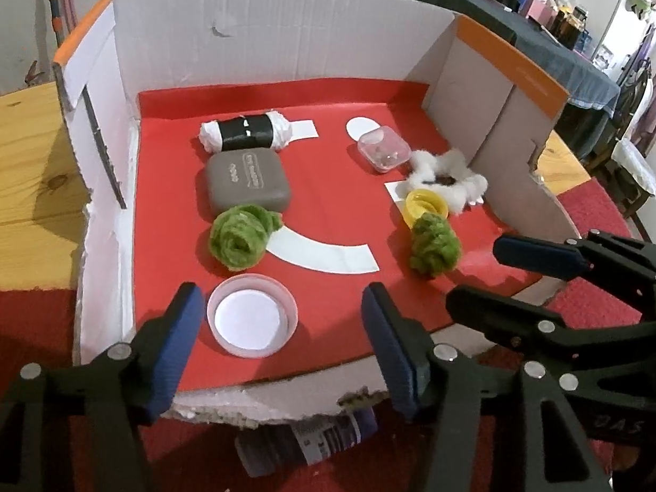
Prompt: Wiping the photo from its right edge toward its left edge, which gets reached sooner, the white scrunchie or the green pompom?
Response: The white scrunchie.

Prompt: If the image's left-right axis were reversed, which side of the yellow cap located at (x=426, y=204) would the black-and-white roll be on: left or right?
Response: Right.

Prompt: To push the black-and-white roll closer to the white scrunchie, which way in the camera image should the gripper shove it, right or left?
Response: Right.

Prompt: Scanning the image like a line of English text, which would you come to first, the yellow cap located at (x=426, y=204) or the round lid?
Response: The round lid.

